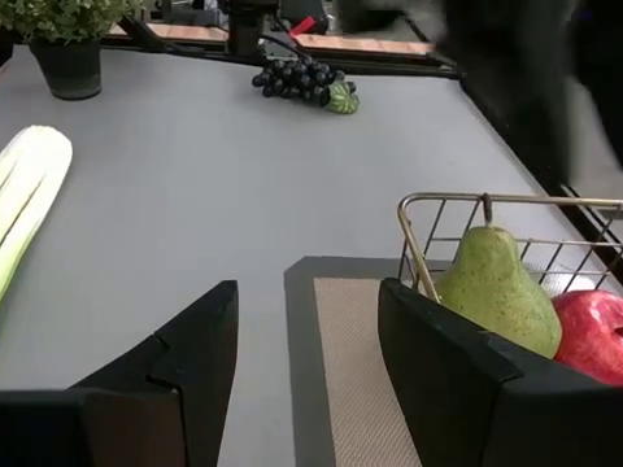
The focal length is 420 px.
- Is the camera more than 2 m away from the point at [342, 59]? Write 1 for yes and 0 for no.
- 0
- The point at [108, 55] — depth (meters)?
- approx. 0.641 m
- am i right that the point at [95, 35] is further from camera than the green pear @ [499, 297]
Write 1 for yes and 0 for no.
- 1
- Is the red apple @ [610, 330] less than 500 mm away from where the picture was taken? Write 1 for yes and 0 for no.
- 1
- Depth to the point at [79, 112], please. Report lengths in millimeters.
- approx. 514 mm
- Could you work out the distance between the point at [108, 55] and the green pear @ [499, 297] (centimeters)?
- approx. 65.8 cm
